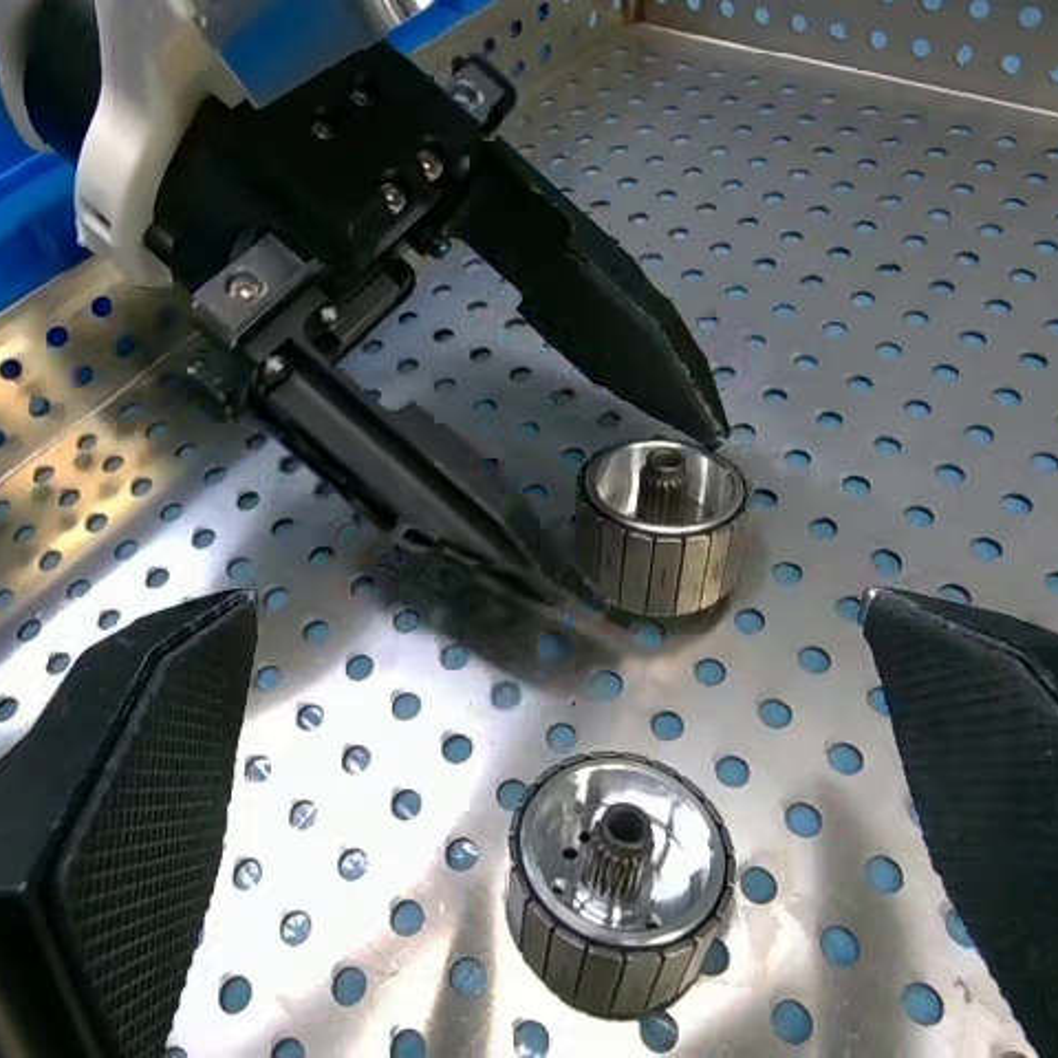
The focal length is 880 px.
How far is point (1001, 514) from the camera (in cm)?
19.8
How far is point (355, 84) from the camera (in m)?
0.16
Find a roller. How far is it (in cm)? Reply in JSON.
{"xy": [622, 880], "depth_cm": 13.6}
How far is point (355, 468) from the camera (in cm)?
15.8
